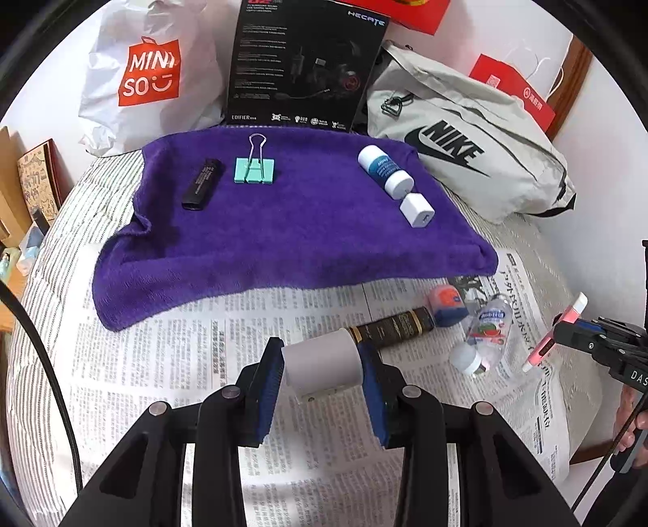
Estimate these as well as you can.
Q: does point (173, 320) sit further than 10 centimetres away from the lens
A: Yep
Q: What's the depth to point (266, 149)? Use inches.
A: About 10.7 inches.
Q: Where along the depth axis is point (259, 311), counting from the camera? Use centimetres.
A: I'd estimate 17.8 centimetres.
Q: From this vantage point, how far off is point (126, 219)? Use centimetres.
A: Around 19.4 centimetres.
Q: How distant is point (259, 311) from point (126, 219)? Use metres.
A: roughly 0.179 metres
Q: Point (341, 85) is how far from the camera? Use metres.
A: That's 0.293 metres.
